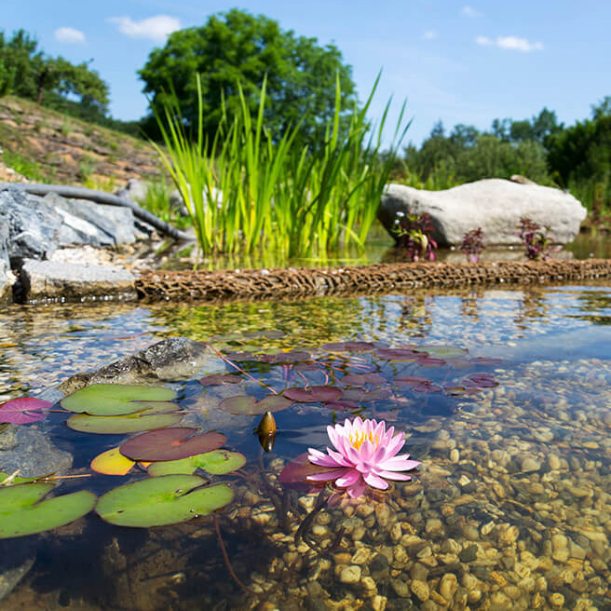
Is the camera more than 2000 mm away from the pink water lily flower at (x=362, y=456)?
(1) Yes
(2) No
(2)

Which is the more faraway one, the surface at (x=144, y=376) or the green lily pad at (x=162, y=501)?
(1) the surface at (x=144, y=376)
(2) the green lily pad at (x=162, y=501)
(1)

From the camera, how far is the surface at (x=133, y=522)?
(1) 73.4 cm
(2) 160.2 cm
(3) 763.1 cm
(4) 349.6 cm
(1)

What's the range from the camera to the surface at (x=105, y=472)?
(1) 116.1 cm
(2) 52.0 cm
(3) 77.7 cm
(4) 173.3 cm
(3)

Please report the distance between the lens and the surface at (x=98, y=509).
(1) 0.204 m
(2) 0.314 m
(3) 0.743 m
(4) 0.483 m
(3)

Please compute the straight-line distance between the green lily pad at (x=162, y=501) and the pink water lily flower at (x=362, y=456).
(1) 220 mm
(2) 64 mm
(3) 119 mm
(1)

